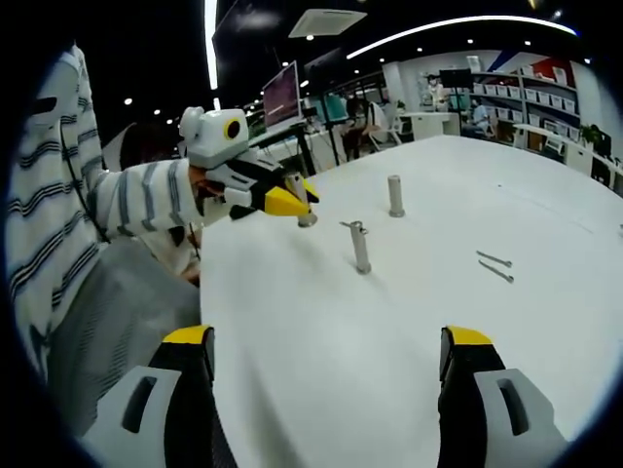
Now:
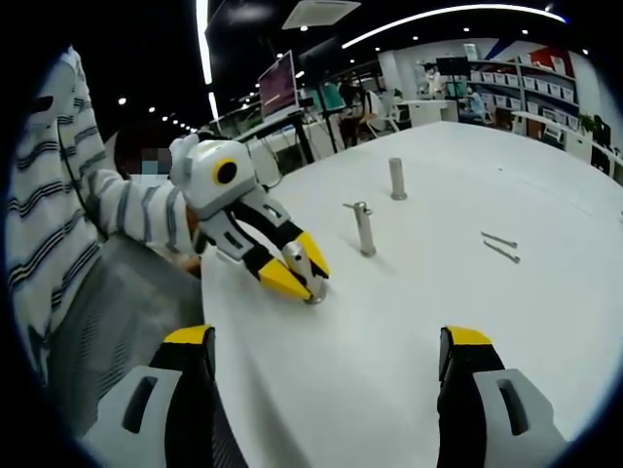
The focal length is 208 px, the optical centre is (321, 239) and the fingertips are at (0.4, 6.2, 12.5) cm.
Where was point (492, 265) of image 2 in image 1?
[486, 284]
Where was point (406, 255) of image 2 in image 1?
[401, 274]
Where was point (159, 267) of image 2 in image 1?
[158, 272]
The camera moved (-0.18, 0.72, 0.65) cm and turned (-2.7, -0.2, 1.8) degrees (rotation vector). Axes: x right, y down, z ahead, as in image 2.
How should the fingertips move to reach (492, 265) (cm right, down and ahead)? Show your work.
Match in image 1: (486, 284)
Lens distortion: too large to triangulate
Depth ≈ 16.0 cm
Right of the camera ≈ 17.9 cm
Down from the camera ≈ 2.8 cm
Offset = (right, down, depth) − fingertips = (17.9, 2.8, 16.0) − (0.4, 6.2, 12.5) = (17.5, -3.4, 3.5) cm
Would the fingertips close on that exact spot? no
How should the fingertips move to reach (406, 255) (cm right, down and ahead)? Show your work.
Match in image 1: (401, 274)
Lens distortion: small
Corrected for the turn = (401, 274) rotated by (2.7, 0.2, -1.8) degrees = (402, 262)
Parallax in y = 262 − 255 = 7 px, too small to triangulate
Depth ≈ 21.4 cm
Right of the camera ≈ 9.3 cm
Down from the camera ≈ 1.8 cm
Offset = (right, down, depth) − fingertips = (9.3, 1.8, 21.4) − (0.4, 6.2, 12.5) = (8.9, -4.4, 8.9) cm
Would the fingertips close on that exact spot? no
